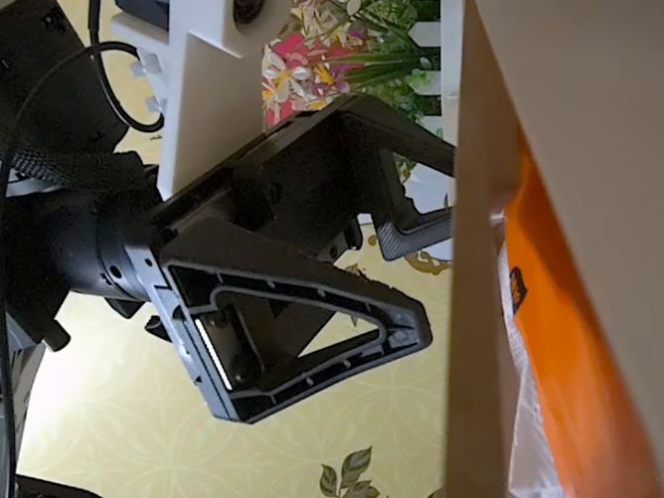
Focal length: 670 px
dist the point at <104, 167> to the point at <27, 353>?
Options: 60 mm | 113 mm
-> 113 mm
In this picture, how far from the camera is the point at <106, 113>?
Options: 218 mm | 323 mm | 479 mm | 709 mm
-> 323 mm
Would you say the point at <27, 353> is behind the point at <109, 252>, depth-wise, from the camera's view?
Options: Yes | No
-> Yes
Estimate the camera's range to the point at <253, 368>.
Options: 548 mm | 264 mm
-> 264 mm
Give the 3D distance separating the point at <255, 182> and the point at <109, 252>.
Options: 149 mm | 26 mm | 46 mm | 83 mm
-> 83 mm
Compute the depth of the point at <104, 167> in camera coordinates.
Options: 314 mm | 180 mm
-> 314 mm
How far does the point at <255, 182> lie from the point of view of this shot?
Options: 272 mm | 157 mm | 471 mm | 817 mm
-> 272 mm
